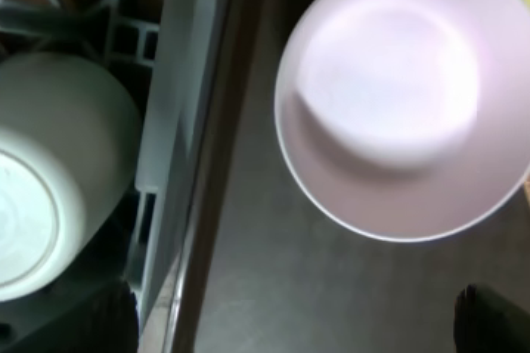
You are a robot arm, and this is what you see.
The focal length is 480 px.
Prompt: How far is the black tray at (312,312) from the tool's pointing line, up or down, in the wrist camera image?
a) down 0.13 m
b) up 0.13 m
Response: a

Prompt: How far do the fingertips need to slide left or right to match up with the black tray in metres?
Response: Right 0.01 m.

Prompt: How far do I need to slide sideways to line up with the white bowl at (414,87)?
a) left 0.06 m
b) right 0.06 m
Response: b

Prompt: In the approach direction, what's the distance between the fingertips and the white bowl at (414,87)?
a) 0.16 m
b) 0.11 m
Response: a

